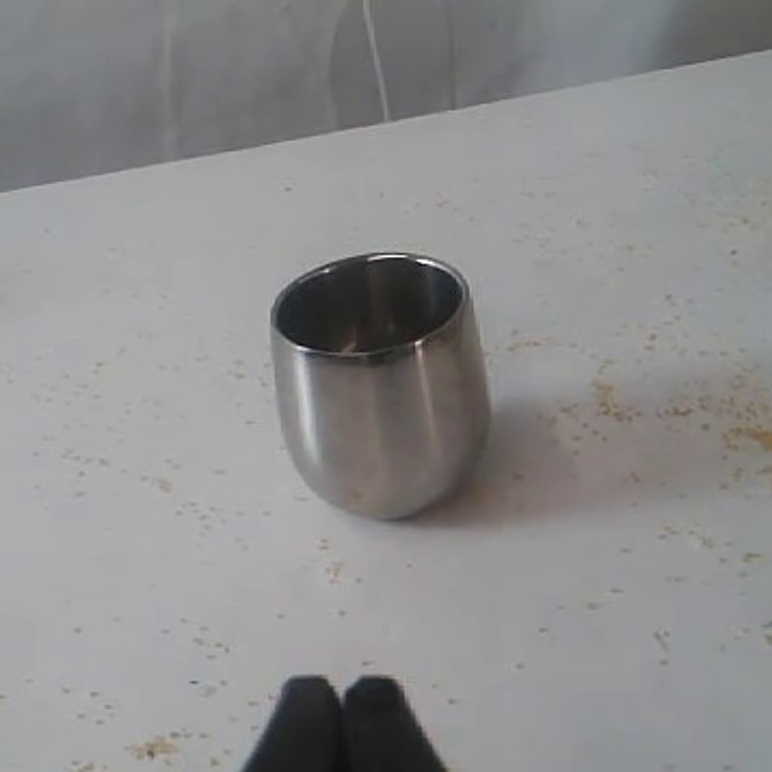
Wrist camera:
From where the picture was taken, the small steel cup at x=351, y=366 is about 32.8 centimetres away.
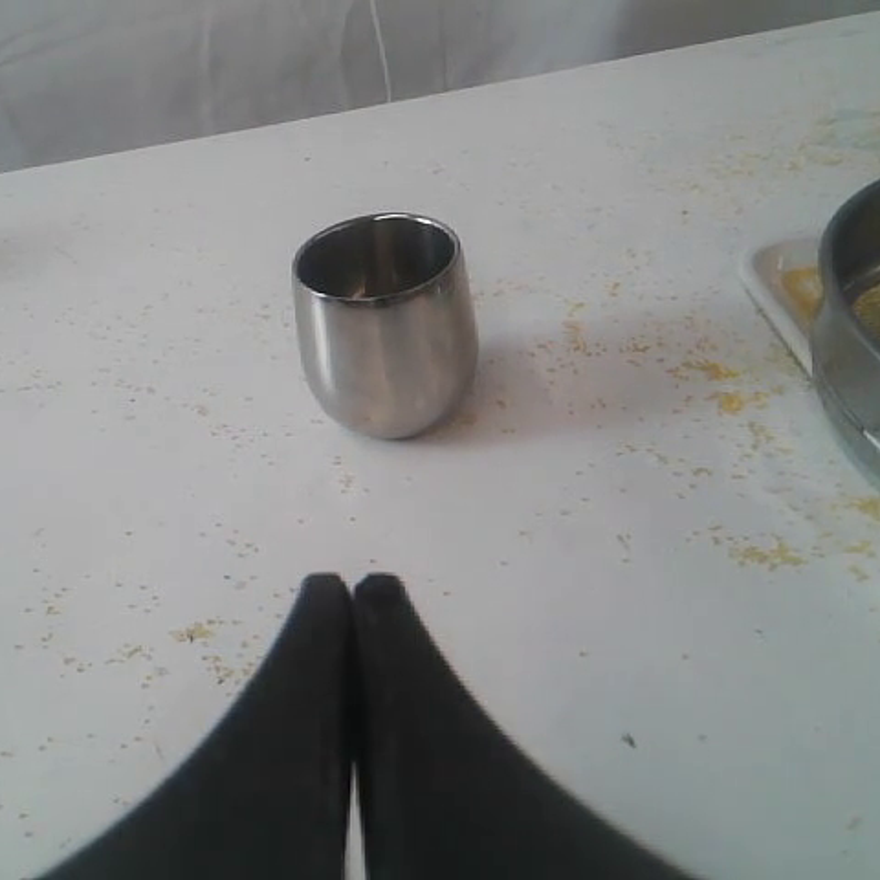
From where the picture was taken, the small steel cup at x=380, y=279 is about 39.1 centimetres away.
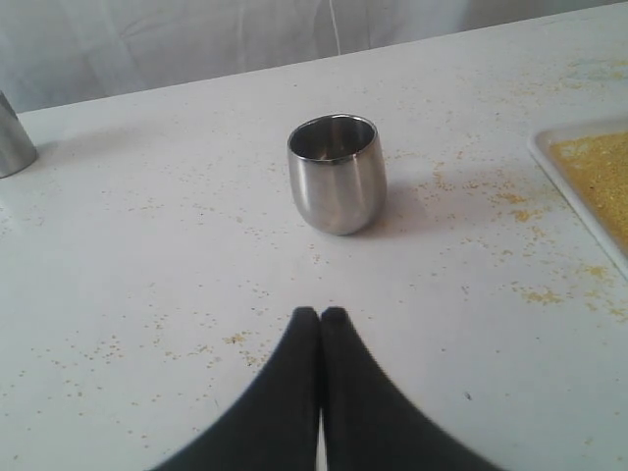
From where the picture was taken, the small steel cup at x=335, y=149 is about 39.1 centimetres away.
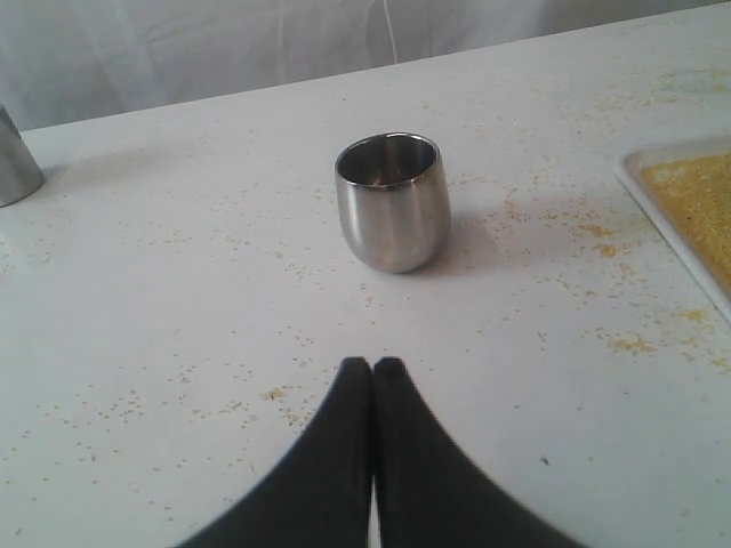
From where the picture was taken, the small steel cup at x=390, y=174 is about 39.1 centimetres away.
